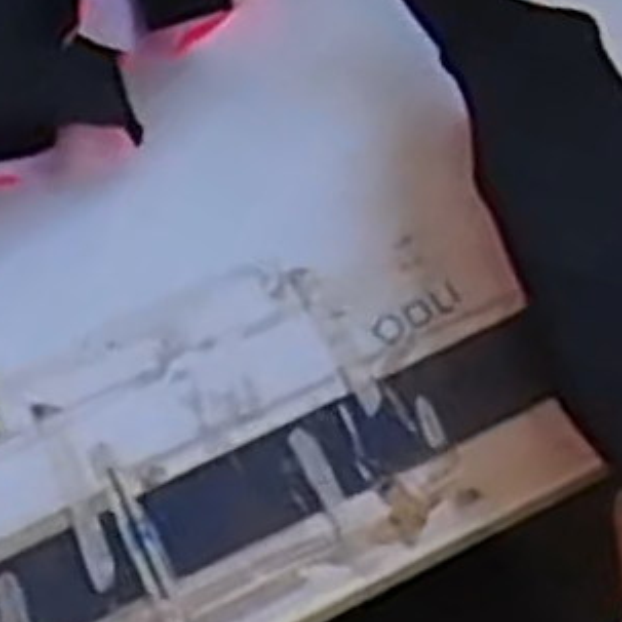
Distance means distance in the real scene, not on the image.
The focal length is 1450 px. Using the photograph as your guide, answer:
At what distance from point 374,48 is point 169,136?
97 millimetres

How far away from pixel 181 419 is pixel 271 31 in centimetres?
17.3

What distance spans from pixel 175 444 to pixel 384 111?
172 mm

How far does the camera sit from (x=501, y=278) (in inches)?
22.68

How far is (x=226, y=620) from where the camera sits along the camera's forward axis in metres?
0.540

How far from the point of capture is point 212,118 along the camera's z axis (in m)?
0.640

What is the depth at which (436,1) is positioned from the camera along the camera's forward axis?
60.9 centimetres

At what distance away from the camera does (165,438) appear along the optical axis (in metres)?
0.579

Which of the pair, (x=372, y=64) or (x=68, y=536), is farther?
(x=372, y=64)

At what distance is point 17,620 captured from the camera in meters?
0.551

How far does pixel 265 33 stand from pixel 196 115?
47 millimetres

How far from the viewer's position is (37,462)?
0.577 m

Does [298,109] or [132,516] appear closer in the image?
[132,516]

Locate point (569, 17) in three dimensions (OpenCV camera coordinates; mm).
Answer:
(106, -121, 592)

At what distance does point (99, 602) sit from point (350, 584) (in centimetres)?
9.3

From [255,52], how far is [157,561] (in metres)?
0.222

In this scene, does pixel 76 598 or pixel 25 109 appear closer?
pixel 76 598

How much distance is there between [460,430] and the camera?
1.852 ft

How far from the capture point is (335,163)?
639mm

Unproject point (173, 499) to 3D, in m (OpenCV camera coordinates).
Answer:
(-0.052, 0.073, 0.566)

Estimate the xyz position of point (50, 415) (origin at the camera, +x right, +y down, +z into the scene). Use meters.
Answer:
(-0.102, 0.041, 0.586)
